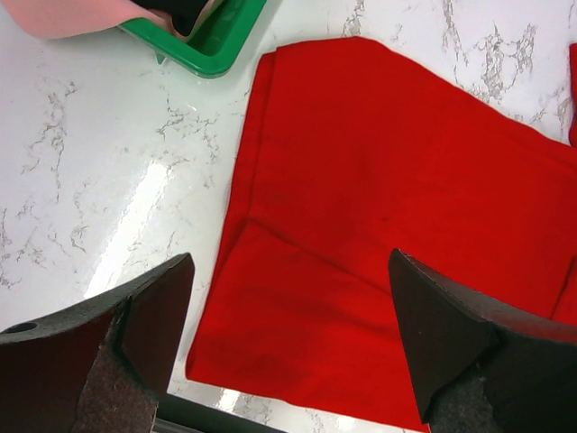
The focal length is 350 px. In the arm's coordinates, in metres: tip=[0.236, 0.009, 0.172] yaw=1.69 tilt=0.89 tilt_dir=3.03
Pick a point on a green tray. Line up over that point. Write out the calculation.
Green tray: pixel (209, 54)
Going straight down, the gripper lands at: (241, 235)
Error right in the picture ≈ -0.027 m
Error up in the picture ≈ 0.132 m
Picture right, in the arm's axes = (cos(yaw), sin(yaw)) = (cos(1.69), sin(1.69)) = (-0.119, 0.993)
Picture up, in the arm's axes = (-sin(yaw), cos(yaw)) = (-0.993, -0.119)
Move = error right × picture right + error up × picture up = -0.027 × (-0.119, 0.993) + 0.132 × (-0.993, -0.119) = (-0.128, -0.043) m
Target = tip + move = (0.236, 0.009) + (-0.128, -0.043) = (0.108, -0.034) m
Length of the move = √((-0.128)² + (-0.043)²) = 0.135 m
Lined up already (within 0.02 m)? 0.135 ≥ 0.02, so no
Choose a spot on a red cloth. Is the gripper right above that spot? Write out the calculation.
Red cloth: pixel (370, 158)
Going straight down, the gripper lands at: (241, 235)
Error right in the picture ≈ 0.120 m
Error up in the picture ≈ 0.069 m
Picture right, in the arm's axes = (cos(yaw), sin(yaw)) = (cos(1.69), sin(1.69)) = (-0.119, 0.993)
Picture up, in the arm's axes = (-sin(yaw), cos(yaw)) = (-0.993, -0.119)
Move = error right × picture right + error up × picture up = 0.120 × (-0.119, 0.993) + 0.069 × (-0.993, -0.119) = (-0.083, 0.111) m
Target = tip + move = (0.236, 0.009) + (-0.083, 0.111) = (0.153, 0.120) m
Length of the move = √((-0.083)² + 0.111²) = 0.139 m
Lined up (within 0.02 m)? 0.139 ≥ 0.02, so no
